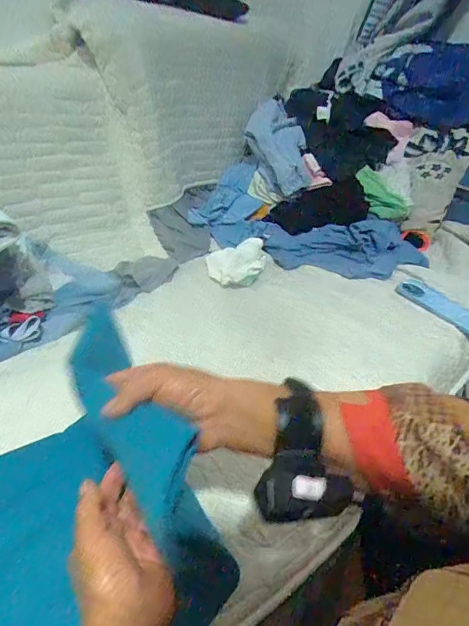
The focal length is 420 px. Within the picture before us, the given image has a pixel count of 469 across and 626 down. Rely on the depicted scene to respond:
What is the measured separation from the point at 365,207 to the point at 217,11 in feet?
1.951

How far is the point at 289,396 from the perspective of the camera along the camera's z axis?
0.327 m

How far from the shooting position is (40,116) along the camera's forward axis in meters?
0.743

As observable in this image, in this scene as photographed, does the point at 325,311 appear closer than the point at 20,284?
No

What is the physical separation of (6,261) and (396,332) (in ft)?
2.115

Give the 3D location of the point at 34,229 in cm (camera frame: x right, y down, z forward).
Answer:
(-37.9, -15.8, 78.8)

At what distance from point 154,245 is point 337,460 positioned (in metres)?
0.698

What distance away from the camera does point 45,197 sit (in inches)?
30.93

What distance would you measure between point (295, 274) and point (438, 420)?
1.968ft

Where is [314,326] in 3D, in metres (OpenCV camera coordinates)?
(0.148, 0.026, 0.769)

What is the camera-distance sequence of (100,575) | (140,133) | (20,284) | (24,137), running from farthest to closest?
(140,133), (24,137), (20,284), (100,575)

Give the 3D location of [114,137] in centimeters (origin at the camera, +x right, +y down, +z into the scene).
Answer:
(-24.5, -35.7, 84.6)

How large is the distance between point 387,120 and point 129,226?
709 mm

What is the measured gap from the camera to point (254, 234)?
0.979 m

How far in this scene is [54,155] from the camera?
0.778 metres

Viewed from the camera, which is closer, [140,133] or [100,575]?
[100,575]

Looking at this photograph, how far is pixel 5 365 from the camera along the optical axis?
560 millimetres

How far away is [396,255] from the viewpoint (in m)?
0.919

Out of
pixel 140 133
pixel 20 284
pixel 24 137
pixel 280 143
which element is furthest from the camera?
pixel 280 143

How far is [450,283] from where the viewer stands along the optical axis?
2.965 ft

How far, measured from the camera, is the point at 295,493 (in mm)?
293

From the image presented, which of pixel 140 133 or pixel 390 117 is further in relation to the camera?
pixel 390 117

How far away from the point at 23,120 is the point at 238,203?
51.1 cm
